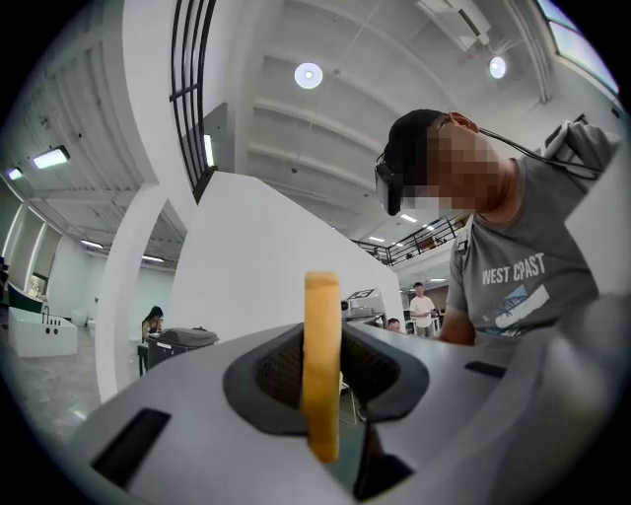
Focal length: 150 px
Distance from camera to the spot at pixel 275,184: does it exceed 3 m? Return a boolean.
true

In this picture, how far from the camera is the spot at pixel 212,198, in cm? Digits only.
205.7

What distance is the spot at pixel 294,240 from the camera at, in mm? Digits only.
2404

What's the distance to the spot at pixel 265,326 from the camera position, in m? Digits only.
1.720

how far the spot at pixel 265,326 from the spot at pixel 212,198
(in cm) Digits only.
214.1

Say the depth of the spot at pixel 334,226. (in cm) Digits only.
871.0

